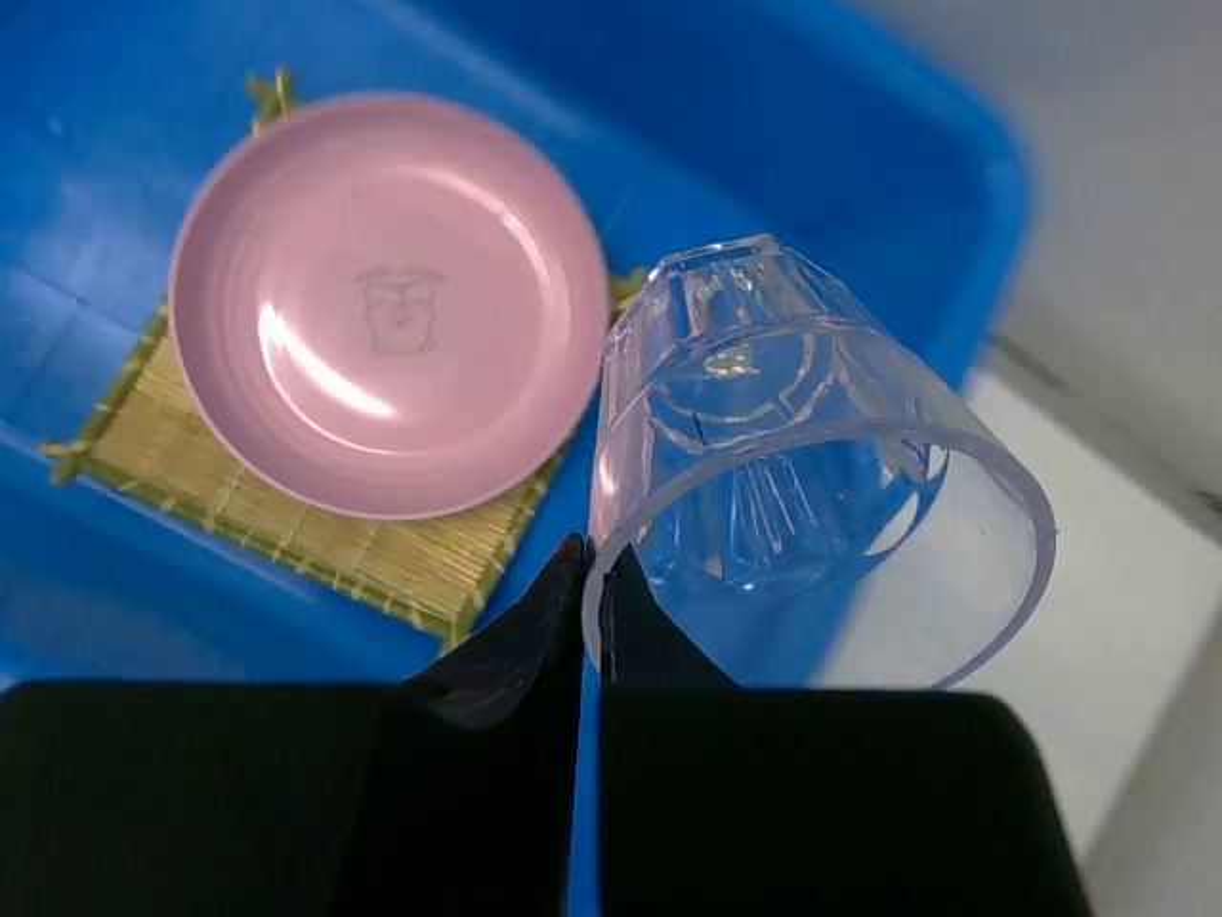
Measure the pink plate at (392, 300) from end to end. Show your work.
True size ≈ 20.9 cm
Edge pixels: (170, 306), (610, 306)
Size in the image = 610 - 170 = 440 px
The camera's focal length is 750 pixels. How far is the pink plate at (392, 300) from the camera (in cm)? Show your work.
Depth = focal length * true size / size in the image = 750 * 20.9 / 440 = 35.6 cm
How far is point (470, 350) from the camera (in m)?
0.386
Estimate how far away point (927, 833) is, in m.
0.030
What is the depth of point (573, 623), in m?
0.098
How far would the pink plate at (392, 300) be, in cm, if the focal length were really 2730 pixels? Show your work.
Depth = focal length * true size / size in the image = 2730 * 20.9 / 440 = 129.7 cm
